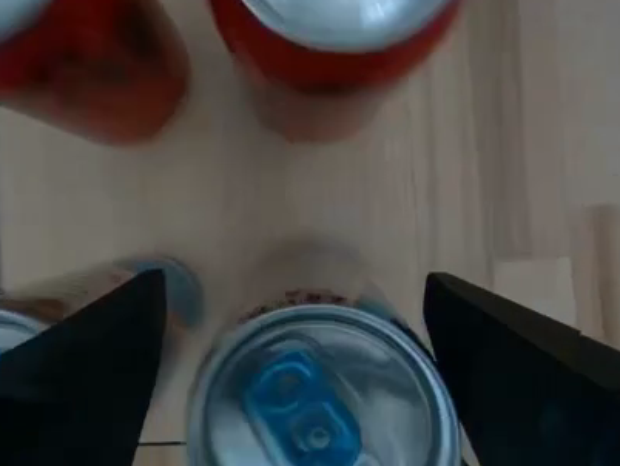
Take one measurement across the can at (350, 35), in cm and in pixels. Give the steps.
Real size ~ 5.1 cm
Opposite edges: (221, 35), (443, 35)
Size in the image = 443 - 221 = 222 px
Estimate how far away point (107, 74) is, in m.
0.145
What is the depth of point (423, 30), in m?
0.106
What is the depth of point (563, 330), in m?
0.078
